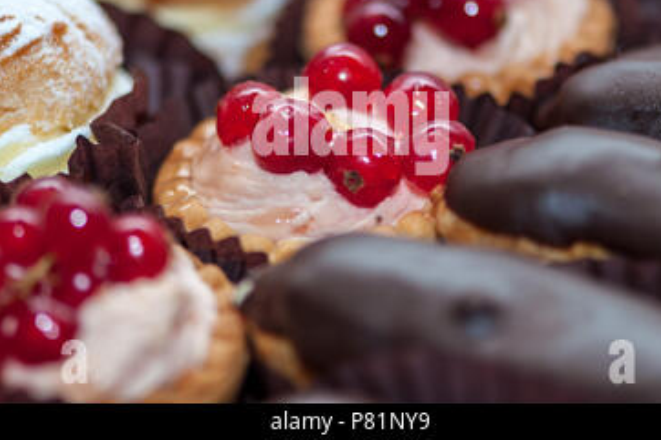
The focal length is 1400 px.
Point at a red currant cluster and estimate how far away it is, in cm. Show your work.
Position in the image: (355, 146)
Endpoints: (218, 115), (473, 139)
Apparent size = √((473 − 218)² + (139 − 115)²) = 256 px
Actual size ≈ 3.5 cm
Distance = focal length × actual size / apparent size = 1400 × 3.5 / 256 = 19.1 cm
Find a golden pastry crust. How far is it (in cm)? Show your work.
Position in the image: (475, 81)
Endpoints: (304, 26), (607, 52)
Apparent size = √((607 − 304)² + (52 − 26)²) = 304 px
Actual size ≈ 5.2 cm
Distance = focal length × actual size / apparent size = 1400 × 5.2 / 304 = 23.9 cm
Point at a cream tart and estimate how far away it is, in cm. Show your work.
Position in the image: (318, 157)
Endpoints: (154, 194), (461, 125)
Apparent size = √((461 − 154)² + (194 − 125)²) = 315 px
Actual size ≈ 4.3 cm
Distance = focal length × actual size / apparent size = 1400 × 4.3 / 315 = 19.1 cm
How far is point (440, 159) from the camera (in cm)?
19.0
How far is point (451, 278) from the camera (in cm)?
15.6
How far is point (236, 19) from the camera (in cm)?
26.2
